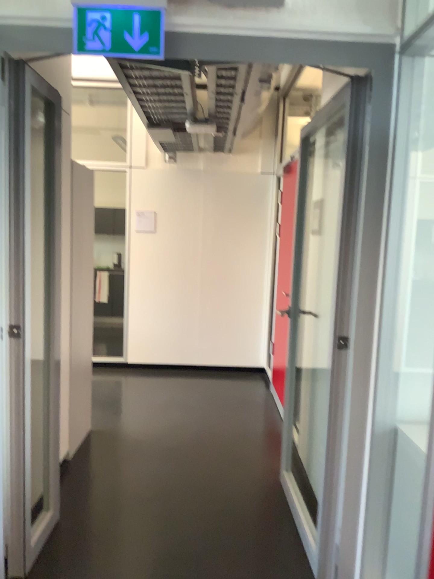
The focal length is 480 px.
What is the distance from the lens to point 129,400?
4.22 m

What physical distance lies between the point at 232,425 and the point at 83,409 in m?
1.15

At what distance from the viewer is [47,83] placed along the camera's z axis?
6.66 feet

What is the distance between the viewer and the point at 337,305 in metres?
1.95

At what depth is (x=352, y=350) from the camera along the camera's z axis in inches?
73.4

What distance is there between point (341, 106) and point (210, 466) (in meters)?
2.26

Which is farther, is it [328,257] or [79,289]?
[79,289]

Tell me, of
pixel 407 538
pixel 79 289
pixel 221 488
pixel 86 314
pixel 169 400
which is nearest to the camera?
pixel 407 538

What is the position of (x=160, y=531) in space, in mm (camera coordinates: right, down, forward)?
(-285, 1207, 2385)

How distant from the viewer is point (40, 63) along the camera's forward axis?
185 centimetres

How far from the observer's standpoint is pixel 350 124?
1.93 meters

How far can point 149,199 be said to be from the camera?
499 centimetres

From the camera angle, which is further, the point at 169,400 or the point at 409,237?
the point at 169,400

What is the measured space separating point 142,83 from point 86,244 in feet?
3.88

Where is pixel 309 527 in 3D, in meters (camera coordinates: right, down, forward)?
(0.44, 1.14, 2.30)

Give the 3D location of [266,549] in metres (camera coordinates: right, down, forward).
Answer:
(0.23, 1.24, 2.29)

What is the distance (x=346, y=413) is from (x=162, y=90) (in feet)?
6.30

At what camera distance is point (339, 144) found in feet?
7.87

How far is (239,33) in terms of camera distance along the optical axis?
168 cm

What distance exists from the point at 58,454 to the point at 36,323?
29.5 inches

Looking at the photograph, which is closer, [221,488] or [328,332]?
[328,332]

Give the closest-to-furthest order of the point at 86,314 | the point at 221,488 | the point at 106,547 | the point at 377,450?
the point at 377,450 → the point at 106,547 → the point at 221,488 → the point at 86,314

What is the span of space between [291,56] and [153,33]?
0.49m
